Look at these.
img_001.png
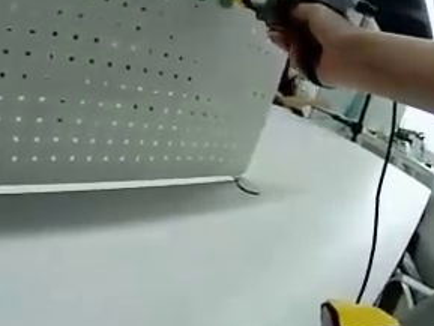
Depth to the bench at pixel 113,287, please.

Around 284 mm.

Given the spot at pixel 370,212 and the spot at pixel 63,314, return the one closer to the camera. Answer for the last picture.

Going with the spot at pixel 63,314.

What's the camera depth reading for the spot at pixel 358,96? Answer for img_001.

2006 mm or so.

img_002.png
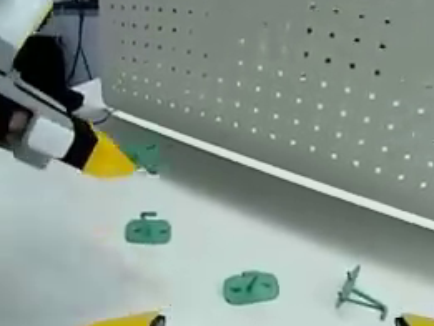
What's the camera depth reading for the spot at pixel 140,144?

Looks like 488 mm.

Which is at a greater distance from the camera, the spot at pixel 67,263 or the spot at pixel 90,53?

The spot at pixel 90,53.

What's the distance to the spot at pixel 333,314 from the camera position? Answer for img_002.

251 mm or so.

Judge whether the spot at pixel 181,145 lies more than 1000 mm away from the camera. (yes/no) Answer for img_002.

no

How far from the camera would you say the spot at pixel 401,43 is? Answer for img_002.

The spot at pixel 401,43 sits about 281 mm away.

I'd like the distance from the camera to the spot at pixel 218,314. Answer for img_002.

About 256 mm.

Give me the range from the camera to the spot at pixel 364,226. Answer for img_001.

Roughly 677 mm from the viewpoint.

